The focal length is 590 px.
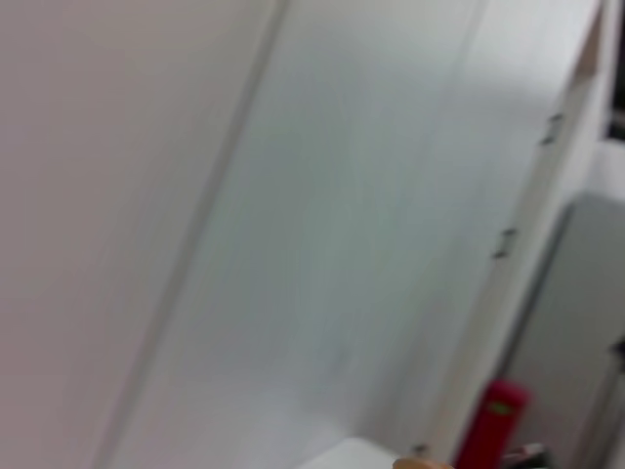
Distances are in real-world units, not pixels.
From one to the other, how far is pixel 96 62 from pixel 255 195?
0.181 m

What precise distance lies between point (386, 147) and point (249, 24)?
0.290 metres

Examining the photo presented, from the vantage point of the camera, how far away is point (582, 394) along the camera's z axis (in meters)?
2.580

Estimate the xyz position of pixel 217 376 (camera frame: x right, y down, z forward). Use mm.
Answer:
(-74, 117, 498)

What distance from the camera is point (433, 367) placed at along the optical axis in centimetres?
125.8

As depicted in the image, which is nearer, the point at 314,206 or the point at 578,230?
the point at 314,206

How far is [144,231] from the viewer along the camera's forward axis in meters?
0.360

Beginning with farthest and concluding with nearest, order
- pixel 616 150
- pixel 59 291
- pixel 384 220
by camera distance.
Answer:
pixel 616 150 → pixel 384 220 → pixel 59 291

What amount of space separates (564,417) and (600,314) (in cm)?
48.5

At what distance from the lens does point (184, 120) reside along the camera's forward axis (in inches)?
14.11

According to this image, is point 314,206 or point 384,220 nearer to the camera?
point 314,206

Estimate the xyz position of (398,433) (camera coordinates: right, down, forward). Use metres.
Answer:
(0.184, 0.389, 1.186)

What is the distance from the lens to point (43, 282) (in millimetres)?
308

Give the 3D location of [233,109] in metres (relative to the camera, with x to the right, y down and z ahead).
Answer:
(-0.048, -0.085, 0.396)

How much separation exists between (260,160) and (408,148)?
0.306m

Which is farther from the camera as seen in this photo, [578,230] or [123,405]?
[578,230]

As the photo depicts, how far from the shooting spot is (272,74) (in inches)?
16.49

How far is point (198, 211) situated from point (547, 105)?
117.9cm

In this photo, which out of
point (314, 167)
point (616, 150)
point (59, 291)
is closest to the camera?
point (59, 291)

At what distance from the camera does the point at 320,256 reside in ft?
1.952

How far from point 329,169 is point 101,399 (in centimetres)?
27.8

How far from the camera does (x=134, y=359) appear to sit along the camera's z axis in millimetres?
394

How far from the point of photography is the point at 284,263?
0.533 metres
